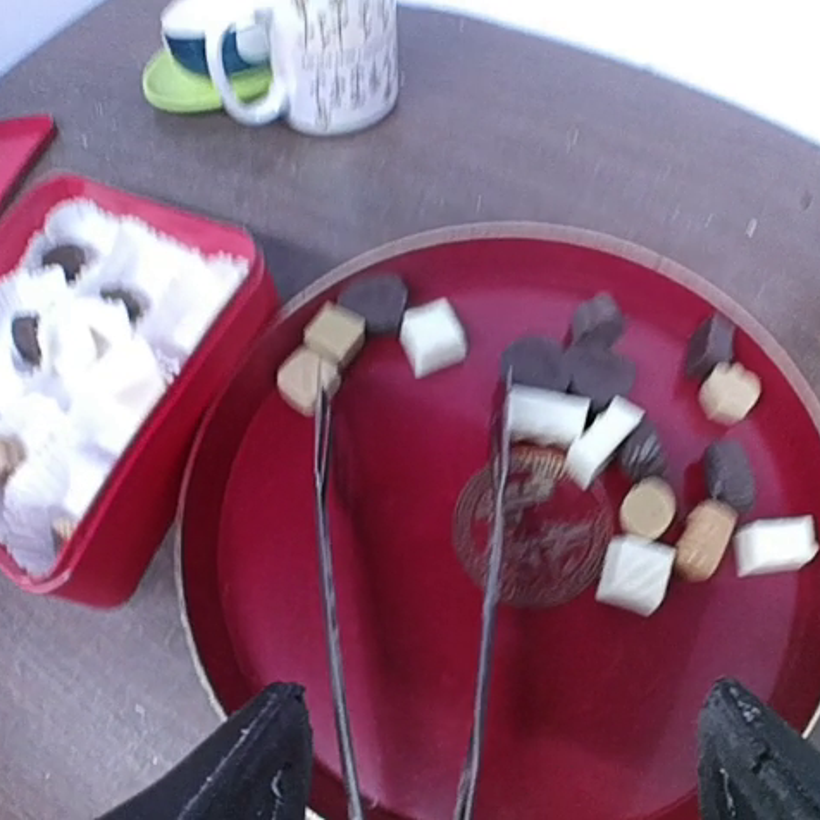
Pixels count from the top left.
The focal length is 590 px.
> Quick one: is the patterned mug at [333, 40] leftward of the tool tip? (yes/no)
Yes.
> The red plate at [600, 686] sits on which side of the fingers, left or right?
Right, that's it.
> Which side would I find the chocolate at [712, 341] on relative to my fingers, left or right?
Easy: right.
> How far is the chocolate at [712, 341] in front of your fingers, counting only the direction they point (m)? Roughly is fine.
Around 0.20 meters forward.
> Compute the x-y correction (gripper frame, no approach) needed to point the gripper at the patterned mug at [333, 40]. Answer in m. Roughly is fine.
Move the gripper 0.10 meters left and 0.17 meters up.
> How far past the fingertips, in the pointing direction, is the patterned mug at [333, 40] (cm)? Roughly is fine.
30 centimeters.
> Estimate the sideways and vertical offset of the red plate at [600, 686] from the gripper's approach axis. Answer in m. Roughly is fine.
To center the red plate at [600, 686] on the tool axis, the gripper moves 0.04 meters right and 0.11 meters down.
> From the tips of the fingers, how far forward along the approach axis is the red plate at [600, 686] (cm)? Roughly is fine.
Approximately 9 centimeters.
